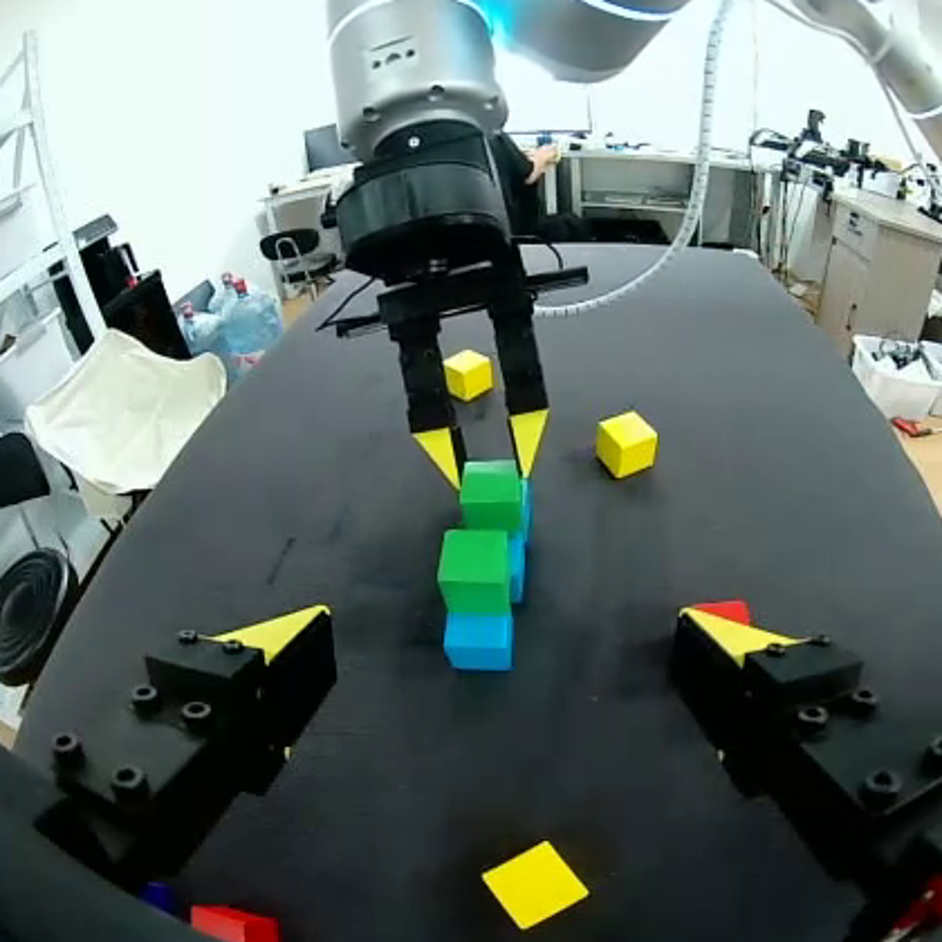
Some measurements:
Passing an item from the spot of the yellow cube seen at 626,445 to the spot of the green cube seen at 472,577, which image direction does it move: right or left?
[a] left [b] right
[a] left
Suppose a depth sensor's output is colored so far things are bright and near things are dark. Which of the yellow cube seen at 626,445 or the green cube seen at 472,577 shows up darker?
[a] the green cube [b] the yellow cube
[a] the green cube
Which way do you tap the yellow cube seen at 626,445, left or right in this view, to open the gap between it and the green cube seen at 472,577?
[a] left [b] right
[b] right
Suppose the image is mirrored top-to-bottom; is the blue cube seen at 476,640 then positioned higher in it than the yellow cube seen at 626,445?
[a] no [b] yes
[b] yes
A helper must lay a rope straight from the camera to one object. Which requires the longest rope, the green cube seen at 472,577 or the yellow cube seen at 626,445?
[a] the green cube [b] the yellow cube
[b] the yellow cube
